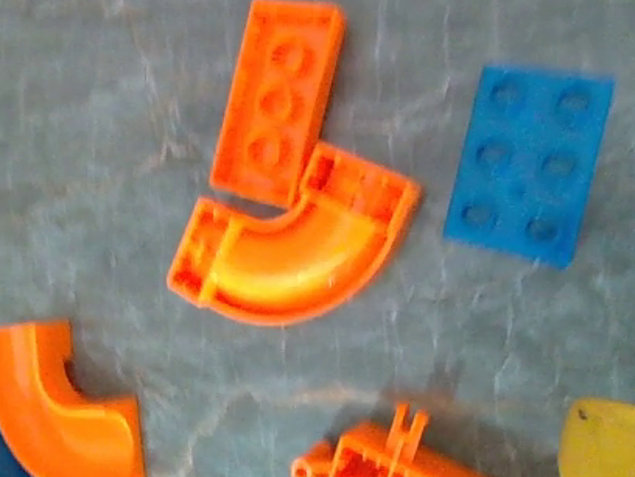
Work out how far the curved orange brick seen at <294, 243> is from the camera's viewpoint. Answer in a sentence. The camera sees the curved orange brick seen at <294, 243> at a depth of 0.194 m.
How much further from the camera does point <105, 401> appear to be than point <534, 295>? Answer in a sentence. With point <534, 295> set to zero depth, point <105, 401> sits at 0.055 m.
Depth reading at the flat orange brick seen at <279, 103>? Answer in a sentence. The camera is separated from the flat orange brick seen at <279, 103> by 0.199 m.
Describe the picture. Orange, blue and yellow plastic toy pieces, including curved orange ones, lie scattered on a grey, marked surface.
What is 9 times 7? 63
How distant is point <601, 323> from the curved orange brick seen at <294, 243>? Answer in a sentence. Measured in 3D, the distance from the curved orange brick seen at <294, 243> to point <601, 323> is 0.088 m.
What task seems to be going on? Possibly picking up or sorting toy bricks
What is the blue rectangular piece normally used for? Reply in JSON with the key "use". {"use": "building toy structures"}
